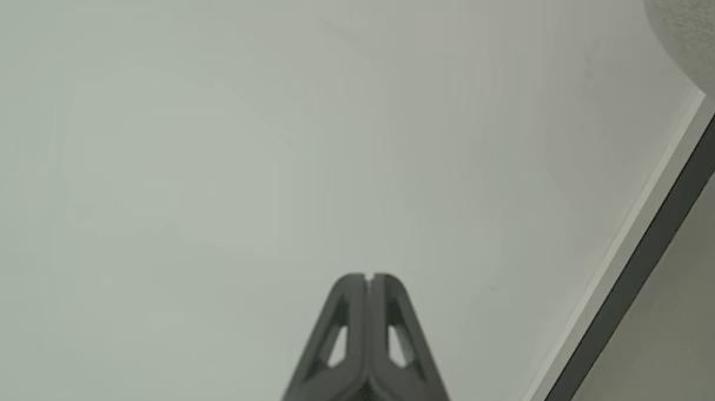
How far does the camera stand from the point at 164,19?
588 mm

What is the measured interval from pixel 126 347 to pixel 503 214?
1.672ft

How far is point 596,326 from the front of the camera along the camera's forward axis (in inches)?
29.25

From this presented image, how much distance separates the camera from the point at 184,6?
1.913 ft

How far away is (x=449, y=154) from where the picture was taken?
65.1 centimetres

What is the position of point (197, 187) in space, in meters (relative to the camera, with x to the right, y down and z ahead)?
(-0.182, -0.014, 0.656)

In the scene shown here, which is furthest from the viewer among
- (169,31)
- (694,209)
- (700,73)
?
(694,209)

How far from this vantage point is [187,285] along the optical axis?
702 mm

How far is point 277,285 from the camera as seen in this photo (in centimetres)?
70.6

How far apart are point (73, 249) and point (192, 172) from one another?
17.9 cm

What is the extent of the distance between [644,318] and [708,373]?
0.13 m

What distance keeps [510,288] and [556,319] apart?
0.281 feet

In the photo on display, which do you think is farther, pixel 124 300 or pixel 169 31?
pixel 124 300

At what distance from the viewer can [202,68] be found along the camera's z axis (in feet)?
1.99

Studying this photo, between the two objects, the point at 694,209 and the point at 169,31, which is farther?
the point at 694,209

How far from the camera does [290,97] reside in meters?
0.62

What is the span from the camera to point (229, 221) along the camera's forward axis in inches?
26.48

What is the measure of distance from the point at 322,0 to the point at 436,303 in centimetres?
38.4

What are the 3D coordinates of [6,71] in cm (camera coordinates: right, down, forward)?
(-35.9, -13.2, 60.1)

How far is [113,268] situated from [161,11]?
306mm

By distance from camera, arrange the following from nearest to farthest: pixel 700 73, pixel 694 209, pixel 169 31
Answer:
1. pixel 700 73
2. pixel 169 31
3. pixel 694 209

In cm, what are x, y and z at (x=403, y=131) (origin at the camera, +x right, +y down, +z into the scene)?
(5.0, -7.6, 63.9)
